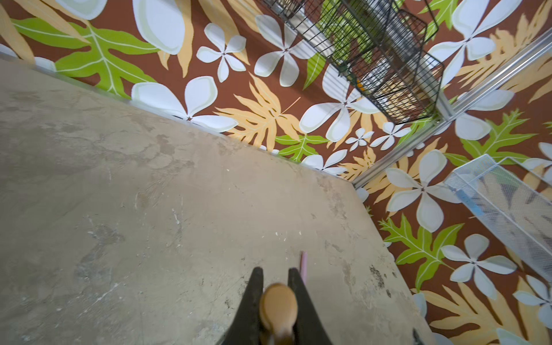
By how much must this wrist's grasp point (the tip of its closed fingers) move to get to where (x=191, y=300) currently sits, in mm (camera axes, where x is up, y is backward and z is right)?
(-106, -154, -106)

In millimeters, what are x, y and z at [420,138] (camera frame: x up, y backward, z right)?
(109, -707, 534)

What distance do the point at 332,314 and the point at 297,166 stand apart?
37.4 centimetres

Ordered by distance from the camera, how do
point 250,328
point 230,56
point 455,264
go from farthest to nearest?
point 455,264 > point 230,56 > point 250,328

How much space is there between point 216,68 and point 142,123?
176mm

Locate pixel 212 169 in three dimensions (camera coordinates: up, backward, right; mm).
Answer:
(2, -399, -128)

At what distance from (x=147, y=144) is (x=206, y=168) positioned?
0.353 feet

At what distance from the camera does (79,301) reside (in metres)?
0.19

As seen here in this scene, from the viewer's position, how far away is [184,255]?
0.27 m

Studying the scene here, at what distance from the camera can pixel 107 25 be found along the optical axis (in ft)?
1.03

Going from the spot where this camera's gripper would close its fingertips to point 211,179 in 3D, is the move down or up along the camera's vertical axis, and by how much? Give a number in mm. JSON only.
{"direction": "up", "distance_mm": 34}

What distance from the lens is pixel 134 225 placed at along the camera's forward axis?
0.849 ft

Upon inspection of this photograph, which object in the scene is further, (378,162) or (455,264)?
(378,162)

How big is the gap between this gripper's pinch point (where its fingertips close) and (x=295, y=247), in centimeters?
33.4

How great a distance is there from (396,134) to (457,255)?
39.2cm

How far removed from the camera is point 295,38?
15.41 inches

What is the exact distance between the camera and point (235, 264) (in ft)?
1.02

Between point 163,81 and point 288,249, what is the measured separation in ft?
1.34

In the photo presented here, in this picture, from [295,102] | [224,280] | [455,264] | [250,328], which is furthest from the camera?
[455,264]

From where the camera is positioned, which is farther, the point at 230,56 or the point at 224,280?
the point at 230,56

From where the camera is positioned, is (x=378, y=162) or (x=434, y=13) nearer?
(x=434, y=13)

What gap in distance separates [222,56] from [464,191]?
2.190 feet

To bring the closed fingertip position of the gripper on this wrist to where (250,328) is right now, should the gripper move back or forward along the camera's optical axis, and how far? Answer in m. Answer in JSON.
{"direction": "back", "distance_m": 0.034}

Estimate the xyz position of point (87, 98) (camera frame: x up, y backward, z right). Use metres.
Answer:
(0.114, -0.326, -0.316)

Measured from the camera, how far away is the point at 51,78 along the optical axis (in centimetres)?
30.8

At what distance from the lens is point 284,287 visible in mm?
67

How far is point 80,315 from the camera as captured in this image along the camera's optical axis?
18.9cm
